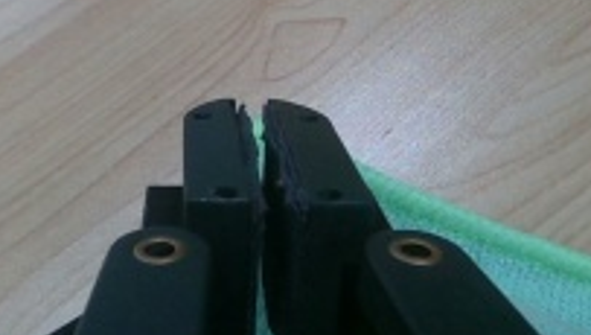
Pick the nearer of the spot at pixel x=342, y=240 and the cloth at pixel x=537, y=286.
The spot at pixel x=342, y=240 is closer.
